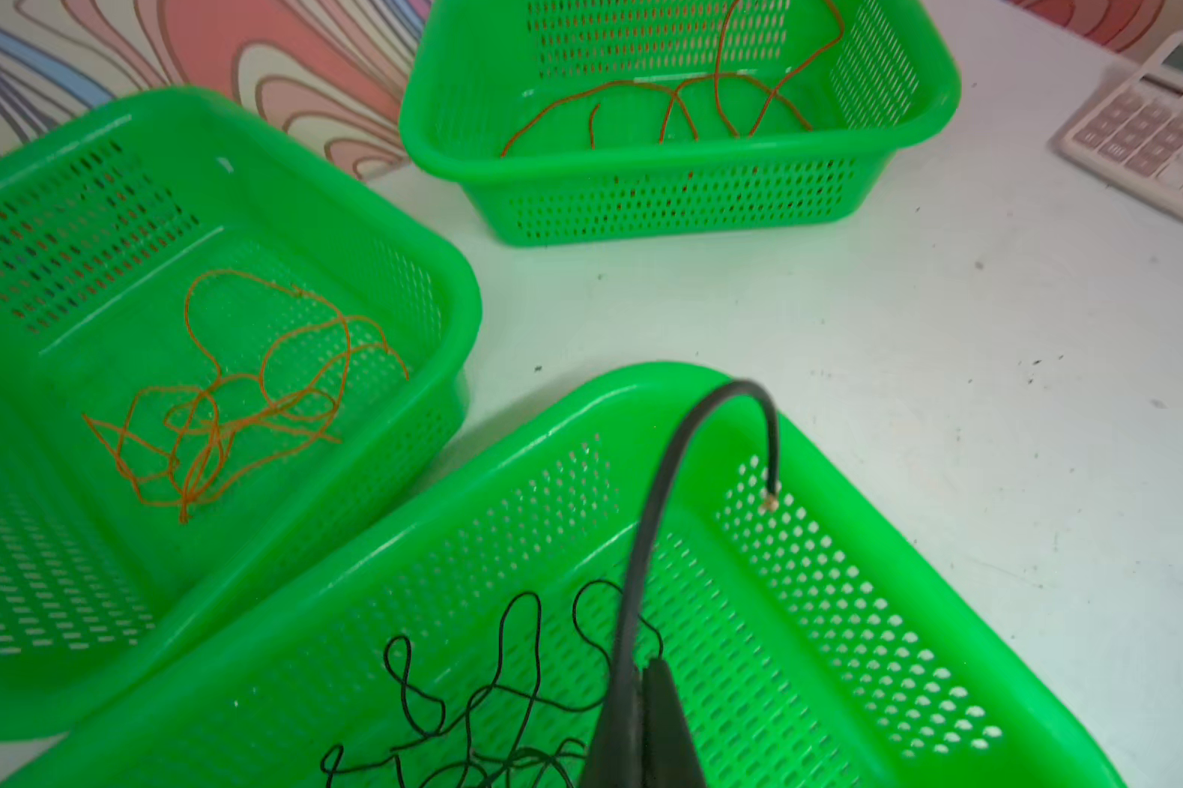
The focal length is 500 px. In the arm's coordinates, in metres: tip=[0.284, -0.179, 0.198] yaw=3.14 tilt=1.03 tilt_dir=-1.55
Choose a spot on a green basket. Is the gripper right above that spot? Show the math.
Green basket: at (70, 587)
Where the gripper would land: (649, 728)
Offset right in the picture: about -0.293 m
Offset up in the picture: about 0.060 m
Picture right, in the arm's axes = (cos(yaw), sin(yaw)) = (cos(3.14), sin(3.14)) = (-1.000, 0.002)
Picture up, in the arm's axes = (-sin(yaw), cos(yaw)) = (-0.002, -1.000)
Move = offset right * picture right + offset up * picture up = -0.293 * (-1.000, 0.002) + 0.060 * (-0.002, -1.000) = (0.293, -0.061) m
New position = tip + move = (0.284, -0.179) + (0.293, -0.061) = (0.577, -0.240) m
Distance to move = sqrt(0.293^2 + (-0.061)^2) = 0.299 m
Lined up (within 0.02 m)? 0.299 >= 0.02, so no
